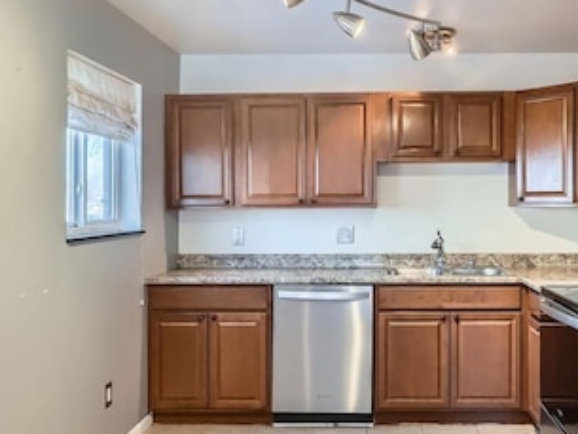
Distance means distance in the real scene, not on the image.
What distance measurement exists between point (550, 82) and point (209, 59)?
2.43 metres

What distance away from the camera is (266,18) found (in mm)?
3276

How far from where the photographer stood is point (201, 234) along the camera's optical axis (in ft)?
14.0

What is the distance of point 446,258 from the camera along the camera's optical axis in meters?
4.03

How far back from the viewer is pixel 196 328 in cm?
370

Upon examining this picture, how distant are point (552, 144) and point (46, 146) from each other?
2.82 m

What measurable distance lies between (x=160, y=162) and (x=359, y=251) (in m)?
1.47

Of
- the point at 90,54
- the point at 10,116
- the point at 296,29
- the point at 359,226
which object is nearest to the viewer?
the point at 10,116

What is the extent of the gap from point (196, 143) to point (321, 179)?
87cm

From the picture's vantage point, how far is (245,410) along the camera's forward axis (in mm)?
3675

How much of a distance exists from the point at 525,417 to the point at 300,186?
2.00m

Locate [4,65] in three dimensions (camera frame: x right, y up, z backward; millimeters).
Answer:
(-1052, 574, -2310)

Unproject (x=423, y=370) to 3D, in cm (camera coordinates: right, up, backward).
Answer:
(82, -92, -353)

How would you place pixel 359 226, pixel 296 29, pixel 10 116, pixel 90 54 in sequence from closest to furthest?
pixel 10 116, pixel 90 54, pixel 296 29, pixel 359 226

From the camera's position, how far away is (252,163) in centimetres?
394

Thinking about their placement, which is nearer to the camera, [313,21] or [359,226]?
[313,21]

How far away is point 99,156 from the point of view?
337 centimetres

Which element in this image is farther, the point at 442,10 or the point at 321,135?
the point at 321,135

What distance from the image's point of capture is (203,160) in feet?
13.1

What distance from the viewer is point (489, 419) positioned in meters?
3.53

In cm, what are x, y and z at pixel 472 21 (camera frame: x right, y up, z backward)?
(105, 111, -320)

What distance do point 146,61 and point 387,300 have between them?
6.79 ft

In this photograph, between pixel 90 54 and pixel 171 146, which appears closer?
pixel 90 54
